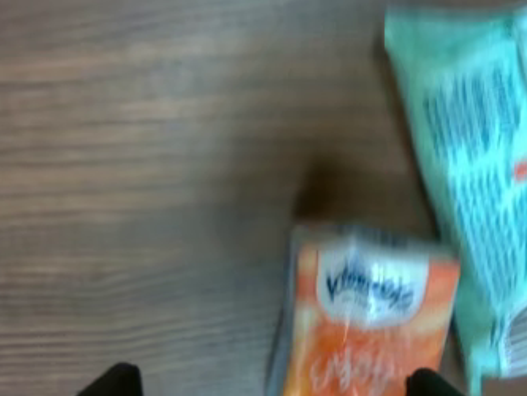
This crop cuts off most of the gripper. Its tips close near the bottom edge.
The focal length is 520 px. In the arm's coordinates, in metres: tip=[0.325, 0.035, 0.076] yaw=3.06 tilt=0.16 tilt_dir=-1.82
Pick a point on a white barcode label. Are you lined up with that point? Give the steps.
White barcode label: at (524, 341)
Going straight down, the gripper lands at: (273, 240)
Gap right in the image ≈ 0.080 m
Gap up in the image ≈ -0.027 m
Image right, in the arm's axes = (cos(yaw), sin(yaw)) = (cos(3.06), sin(3.06)) = (-0.997, 0.082)
Image up, in the arm's axes = (-sin(yaw), cos(yaw)) = (-0.082, -0.997)
Move = gap right × image right + gap up × image up = 0.080 × (-0.997, 0.082) + (-0.027) × (-0.082, -0.997) = (-0.078, 0.033) m
New position = tip + move = (0.325, 0.035) + (-0.078, 0.033) = (0.247, 0.068) m
Length of the move = √((-0.078)² + 0.033²) = 0.085 m
Lined up (within 0.02 m)? 0.085 ≥ 0.02, so no
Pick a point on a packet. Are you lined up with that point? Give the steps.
Packet: at (372, 279)
Going straight down, the gripper lands at: (273, 240)
Gap right in the image ≈ 0.027 m
Gap up in the image ≈ 0.001 m
Image right, in the arm's axes = (cos(yaw), sin(yaw)) = (cos(3.06), sin(3.06)) = (-0.997, 0.082)
Image up, in the arm's axes = (-sin(yaw), cos(yaw)) = (-0.082, -0.997)
Move = gap right × image right + gap up × image up = 0.027 × (-0.997, 0.082) + 0.001 × (-0.082, -0.997) = (-0.027, 0.001) m
New position = tip + move = (0.325, 0.035) + (-0.027, 0.001) = (0.298, 0.036) m
Length of the move = √((-0.027)² + 0.001²) = 0.027 m
Lined up (within 0.02 m)? 0.027 ≥ 0.02, so no
